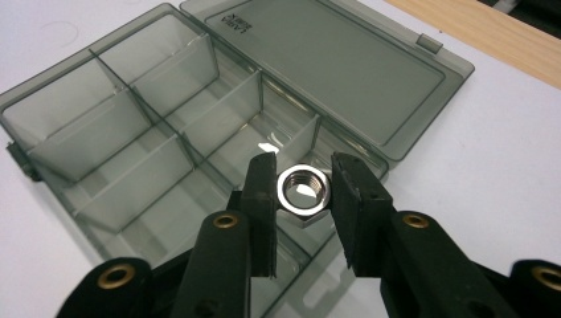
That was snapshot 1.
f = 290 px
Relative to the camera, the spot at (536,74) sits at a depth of 23.7 cm.
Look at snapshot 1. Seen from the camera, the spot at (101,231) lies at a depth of 15.7 cm.
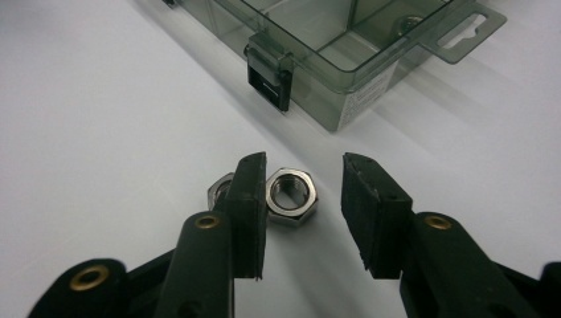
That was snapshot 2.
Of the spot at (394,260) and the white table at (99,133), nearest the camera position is the spot at (394,260).
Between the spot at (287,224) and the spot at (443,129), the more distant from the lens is the spot at (443,129).
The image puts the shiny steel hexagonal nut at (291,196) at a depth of 12.6 cm.
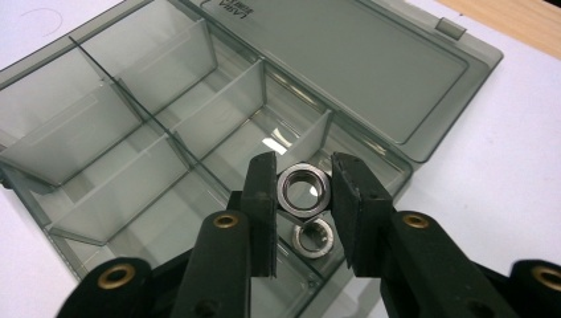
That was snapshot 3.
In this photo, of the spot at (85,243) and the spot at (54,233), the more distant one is the spot at (85,243).
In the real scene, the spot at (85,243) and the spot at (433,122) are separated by 20.7 cm, point to point.
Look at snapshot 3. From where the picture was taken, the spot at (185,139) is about 14.9 cm away.
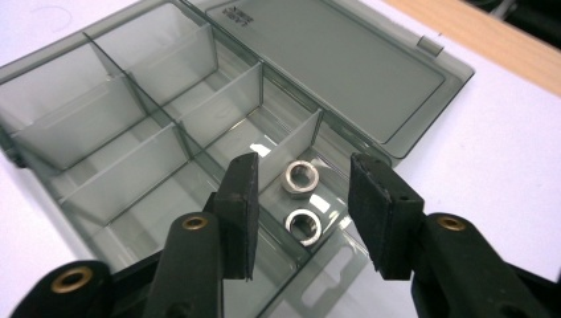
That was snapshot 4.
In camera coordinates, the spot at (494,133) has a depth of 21.0 cm.
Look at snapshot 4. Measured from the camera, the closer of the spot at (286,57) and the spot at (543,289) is the spot at (543,289).
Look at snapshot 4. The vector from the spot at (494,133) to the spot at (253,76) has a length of 18.0 cm.
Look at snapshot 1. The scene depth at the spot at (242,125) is 20.7 cm.
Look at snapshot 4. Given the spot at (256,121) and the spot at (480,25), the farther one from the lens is the spot at (480,25).
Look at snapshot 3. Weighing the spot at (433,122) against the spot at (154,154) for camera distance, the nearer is the spot at (154,154).
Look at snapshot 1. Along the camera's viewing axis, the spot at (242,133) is 20.5 cm out.
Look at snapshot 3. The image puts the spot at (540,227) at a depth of 15.9 cm.
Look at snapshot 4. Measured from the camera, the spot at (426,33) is 25.6 cm away.
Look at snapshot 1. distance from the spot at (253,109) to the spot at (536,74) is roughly 23.7 cm
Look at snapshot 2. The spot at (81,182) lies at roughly 13.2 cm from the camera.
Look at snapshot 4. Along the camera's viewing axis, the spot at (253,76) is 17.6 cm out.
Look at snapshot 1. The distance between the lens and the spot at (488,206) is 18.4 cm.
